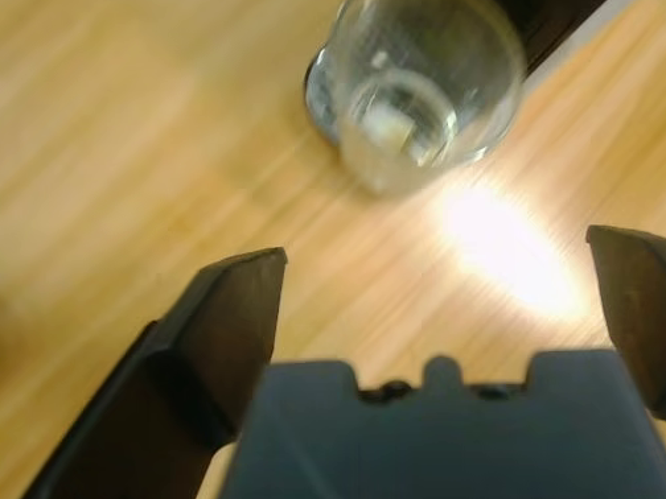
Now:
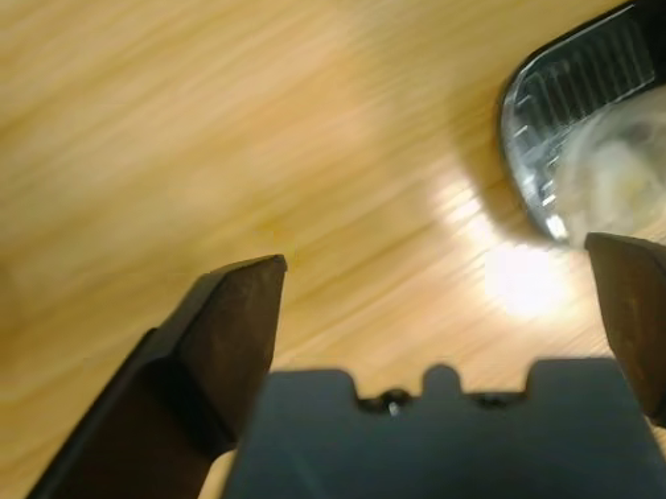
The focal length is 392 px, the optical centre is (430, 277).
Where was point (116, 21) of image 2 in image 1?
[44, 121]
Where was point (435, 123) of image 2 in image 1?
[277, 123]
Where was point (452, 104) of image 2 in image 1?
[285, 107]
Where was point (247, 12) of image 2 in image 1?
[125, 90]
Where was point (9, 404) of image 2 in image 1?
[26, 398]
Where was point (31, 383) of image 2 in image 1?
[38, 379]
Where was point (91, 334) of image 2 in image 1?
[73, 332]
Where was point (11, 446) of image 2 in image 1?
[33, 432]
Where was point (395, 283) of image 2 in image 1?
[284, 244]
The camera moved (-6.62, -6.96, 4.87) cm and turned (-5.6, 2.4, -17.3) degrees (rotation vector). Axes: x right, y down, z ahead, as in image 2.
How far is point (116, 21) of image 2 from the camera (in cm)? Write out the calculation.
In image 1: (44, 121)
Lens distortion: too large to triangulate
Depth ≈ 12.9 cm
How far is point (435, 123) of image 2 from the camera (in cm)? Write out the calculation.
In image 1: (277, 123)
Lens distortion: small
Without the rotation = (277, 123) rotated by (5.6, -2.4, 17.3) degrees = (312, 30)
Shift in x = 312 − 435 = -123 px
Pixels from centre = 312 − 430 = -118 px
Depth = (focal length × move right − pixels from centre × move ahead) ÷ shift = (392 × (-6.62) − (-118) × 4.87) ÷ (-123) = (-2595.04 − (-574.66)) ÷ (-123) = -2020.38 ÷ (-123) = 16.4 cm
